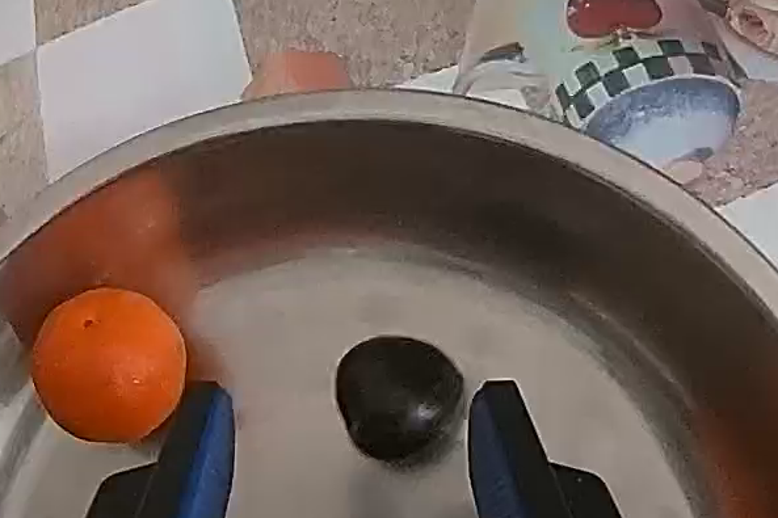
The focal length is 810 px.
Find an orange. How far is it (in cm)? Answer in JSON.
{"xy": [110, 353], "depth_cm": 16.8}
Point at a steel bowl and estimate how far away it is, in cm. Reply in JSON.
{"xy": [293, 228], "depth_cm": 19.1}
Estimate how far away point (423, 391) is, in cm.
15.8
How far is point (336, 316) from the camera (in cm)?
18.9
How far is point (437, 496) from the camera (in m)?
0.169
